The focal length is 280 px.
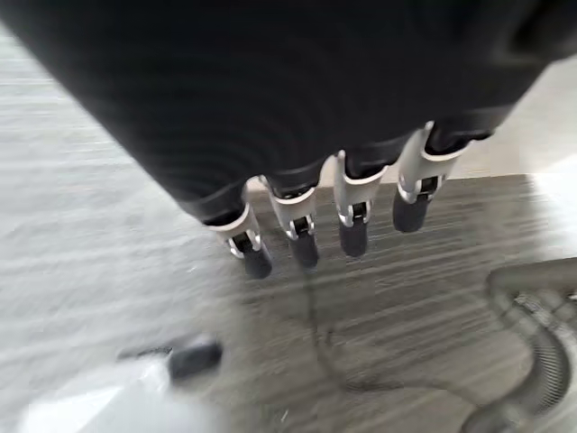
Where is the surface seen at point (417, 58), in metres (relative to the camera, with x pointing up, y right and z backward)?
(0.029, 0.021, -0.047)

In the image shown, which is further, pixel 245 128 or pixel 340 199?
pixel 340 199

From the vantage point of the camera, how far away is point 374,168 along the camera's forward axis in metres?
0.11

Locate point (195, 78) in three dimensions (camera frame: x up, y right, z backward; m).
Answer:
(0.029, -0.018, -0.053)

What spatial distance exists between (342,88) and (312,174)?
2.06 inches

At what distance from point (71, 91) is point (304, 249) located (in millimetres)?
156

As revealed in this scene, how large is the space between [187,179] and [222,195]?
1.4 centimetres

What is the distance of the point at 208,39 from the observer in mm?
41

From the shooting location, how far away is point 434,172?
126 millimetres

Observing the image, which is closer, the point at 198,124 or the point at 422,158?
the point at 198,124

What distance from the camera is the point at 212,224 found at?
4.44 inches

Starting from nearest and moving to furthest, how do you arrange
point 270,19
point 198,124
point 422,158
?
point 270,19 < point 198,124 < point 422,158

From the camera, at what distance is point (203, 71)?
0.152ft

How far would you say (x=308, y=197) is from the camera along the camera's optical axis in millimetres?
130

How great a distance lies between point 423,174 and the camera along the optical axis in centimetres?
12.8

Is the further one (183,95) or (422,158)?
(422,158)

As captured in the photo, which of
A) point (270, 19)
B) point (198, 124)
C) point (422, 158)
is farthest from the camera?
point (422, 158)

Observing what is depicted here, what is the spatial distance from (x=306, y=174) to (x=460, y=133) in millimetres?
48

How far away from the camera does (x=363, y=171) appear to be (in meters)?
0.12

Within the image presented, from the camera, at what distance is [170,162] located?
0.07m

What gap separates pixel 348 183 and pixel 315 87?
83 mm

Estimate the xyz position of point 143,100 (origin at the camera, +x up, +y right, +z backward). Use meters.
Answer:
(0.025, -0.029, -0.055)

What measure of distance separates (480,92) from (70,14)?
2.80 inches
